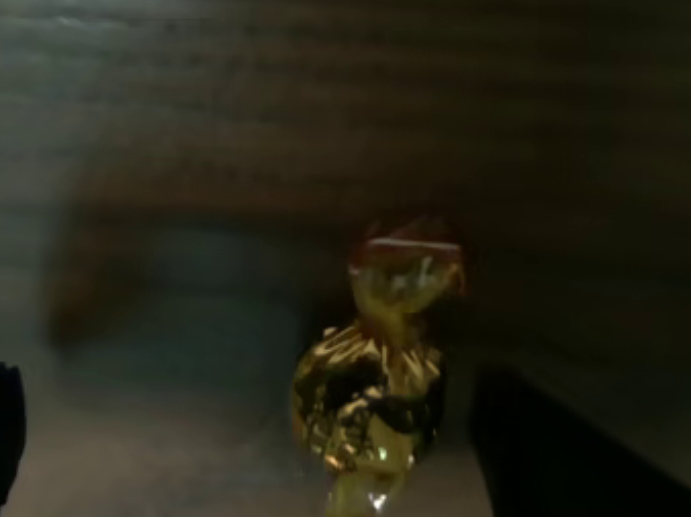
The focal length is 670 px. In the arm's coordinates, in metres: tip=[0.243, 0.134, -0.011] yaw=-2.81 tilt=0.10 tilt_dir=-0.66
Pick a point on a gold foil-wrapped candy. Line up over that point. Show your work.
Gold foil-wrapped candy: at (379, 372)
Going straight down, the gripper lands at: (259, 357)
Error right in the image ≈ 0.016 m
Error up in the image ≈ 0.005 m (measured in the arm's xy plane; from this camera angle, the point appears below the landing spot)
Image right, in the arm's axes = (cos(yaw), sin(yaw)) = (cos(-2.81), sin(-2.81)) = (-0.946, -0.326)
Image up, in the arm's axes = (-sin(yaw), cos(yaw)) = (0.326, -0.946)
Move = error right * image right + error up * image up = 0.016 * (-0.946, -0.326) + 0.005 * (0.326, -0.946) = (-0.014, -0.010) m
New position = tip + move = (0.243, 0.134) + (-0.014, -0.010) = (0.229, 0.124) m
Length of the move = sqrt((-0.014)^2 + (-0.010)^2) = 0.017 m
Lined up before the move (within 0.02 m)? 0.017 < 0.02, so yes
